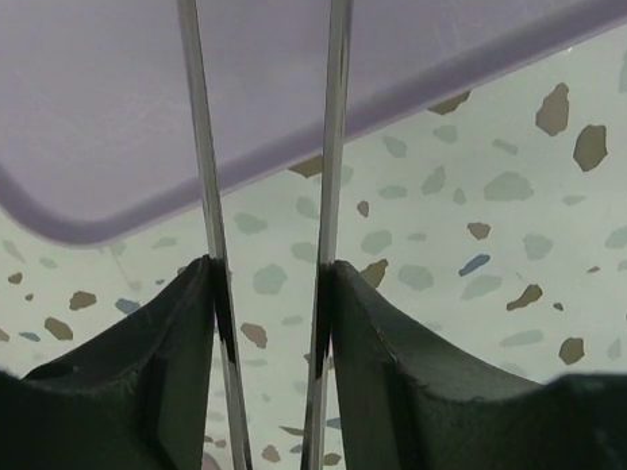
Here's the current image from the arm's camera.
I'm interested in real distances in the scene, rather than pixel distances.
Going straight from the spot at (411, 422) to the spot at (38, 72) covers 8 inches.
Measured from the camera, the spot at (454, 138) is 8 inches away.
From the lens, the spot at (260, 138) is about 8 inches away.
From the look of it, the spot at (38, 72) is 8 inches from the camera.
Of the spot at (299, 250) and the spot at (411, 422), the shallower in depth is the spot at (411, 422).
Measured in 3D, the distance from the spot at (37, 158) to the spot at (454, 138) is 7 inches.
